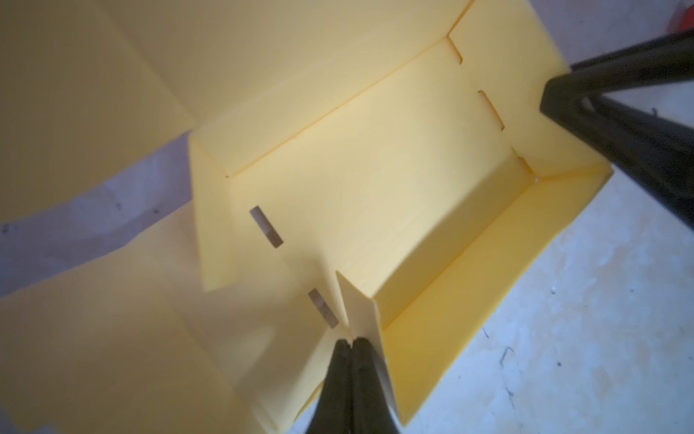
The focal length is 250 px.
Along the optical axis, the surface at [629, 195] is offset behind the surface at [405, 101] by 0.035 m.
The z-distance from the camera to the surface at [325, 281] is 0.121 m.
The surface at [370, 189] sits 0.126 m from the camera.
The surface at [96, 189] lies at roughly 0.114 m from the camera.
The surface at [335, 110] sits 0.122 m from the camera.
The direct distance between the surface at [629, 195] and the surface at [96, 189] works out to 0.315 m.
Relative to the camera, the surface at [506, 247] sits at a depth of 0.122 m.
